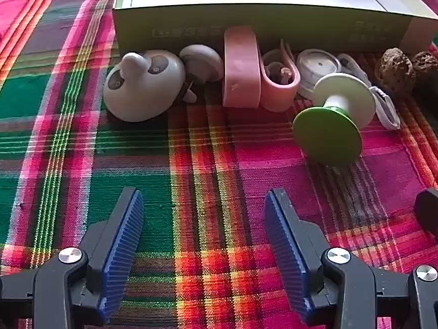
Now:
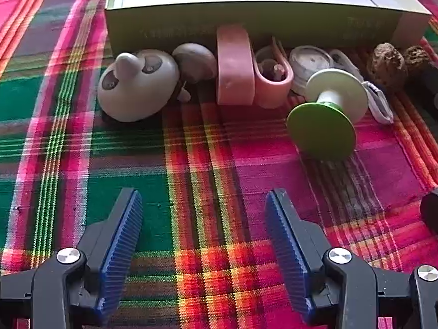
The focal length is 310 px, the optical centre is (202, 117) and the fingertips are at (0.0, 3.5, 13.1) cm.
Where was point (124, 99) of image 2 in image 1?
[130, 99]
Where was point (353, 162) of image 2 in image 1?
[359, 168]
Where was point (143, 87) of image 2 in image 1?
[149, 87]
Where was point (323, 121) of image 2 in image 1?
[329, 126]
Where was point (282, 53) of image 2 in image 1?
[289, 56]
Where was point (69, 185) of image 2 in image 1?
[72, 184]
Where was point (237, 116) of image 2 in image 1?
[243, 119]
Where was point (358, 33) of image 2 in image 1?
[367, 38]
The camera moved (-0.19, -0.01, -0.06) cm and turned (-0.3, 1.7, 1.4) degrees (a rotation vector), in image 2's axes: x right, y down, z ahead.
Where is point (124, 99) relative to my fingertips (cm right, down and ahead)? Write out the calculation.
In image 1: (130, 99)
Lens distortion: small
Without the rotation = (130, 99) rotated by (0.3, -1.7, -1.4) degrees = (120, 99)
Parallax in x = 120 - 124 = -4 px, too small to triangulate
Depth by eye ~ 14.8 cm
Right of the camera = (x - centre x) * depth / focal length = (124 - 202) * 14.8 / 310 = -3.7 cm
Down from the camera = (y - centre y) * depth / focal length = (99 - 117) * 14.8 / 310 = -0.9 cm
Offset = (right, down, depth) - fingertips = (-3.7, -0.9, 14.8) - (0.0, 3.5, 13.1) = (-3.7, -4.4, 1.7) cm
Would the fingertips close on that exact spot? no
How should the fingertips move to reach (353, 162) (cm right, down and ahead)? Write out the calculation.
In image 1: (359, 168)
Lens distortion: too large to triangulate
Depth by eye ~ 14.1 cm
Right of the camera ~ 7.6 cm
Down from the camera ~ 2.3 cm
Offset = (right, down, depth) - fingertips = (7.6, 2.3, 14.1) - (0.0, 3.5, 13.1) = (7.6, -1.2, 1.0) cm
Would the fingertips close on that exact spot? no
